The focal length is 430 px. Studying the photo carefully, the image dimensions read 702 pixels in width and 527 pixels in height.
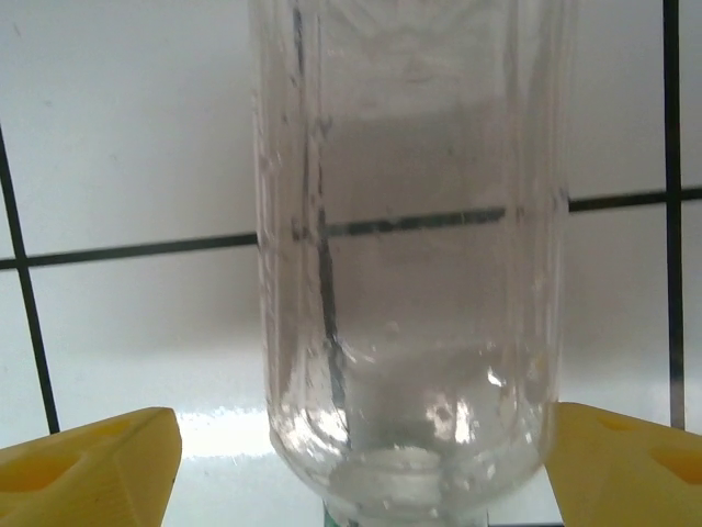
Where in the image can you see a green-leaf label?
(328, 520)

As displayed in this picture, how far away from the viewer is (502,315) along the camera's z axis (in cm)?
12.8

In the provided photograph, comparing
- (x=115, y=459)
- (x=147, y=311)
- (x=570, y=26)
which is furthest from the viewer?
(x=147, y=311)

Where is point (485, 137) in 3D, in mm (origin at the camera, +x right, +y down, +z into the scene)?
(38, -37, 122)

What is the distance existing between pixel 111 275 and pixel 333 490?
3.90 inches

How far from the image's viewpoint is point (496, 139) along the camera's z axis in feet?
0.399

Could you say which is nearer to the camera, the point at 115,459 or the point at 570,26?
the point at 115,459

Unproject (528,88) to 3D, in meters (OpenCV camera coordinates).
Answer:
(0.049, -0.050, 0.119)

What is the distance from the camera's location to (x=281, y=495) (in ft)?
0.465

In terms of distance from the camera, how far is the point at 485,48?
11.9 cm

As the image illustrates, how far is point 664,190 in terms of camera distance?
4.70 inches

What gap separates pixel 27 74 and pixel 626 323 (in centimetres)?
19.5

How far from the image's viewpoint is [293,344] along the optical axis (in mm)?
135

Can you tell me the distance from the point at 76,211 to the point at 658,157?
173 millimetres

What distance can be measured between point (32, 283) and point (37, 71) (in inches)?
2.61

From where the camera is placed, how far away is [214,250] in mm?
133

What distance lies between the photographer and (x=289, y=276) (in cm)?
13.2

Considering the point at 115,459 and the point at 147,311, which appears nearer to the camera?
the point at 115,459
